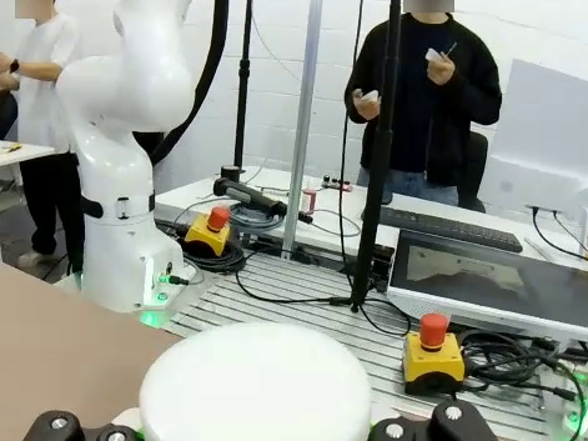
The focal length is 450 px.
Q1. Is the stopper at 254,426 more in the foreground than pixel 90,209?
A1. Yep.

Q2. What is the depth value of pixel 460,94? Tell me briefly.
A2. Close to 134.7 centimetres.

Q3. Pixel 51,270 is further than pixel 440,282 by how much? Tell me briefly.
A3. Pixel 51,270 is 134.5 centimetres farther back.

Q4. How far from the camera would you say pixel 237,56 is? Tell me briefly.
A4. It's 264.5 centimetres away.

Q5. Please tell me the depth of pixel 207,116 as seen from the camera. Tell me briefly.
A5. Roughly 284.0 centimetres from the viewpoint.

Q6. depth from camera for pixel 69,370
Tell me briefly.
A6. About 34.2 centimetres from the camera.

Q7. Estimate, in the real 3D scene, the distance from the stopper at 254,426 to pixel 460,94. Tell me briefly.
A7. The distance is about 144.2 centimetres.

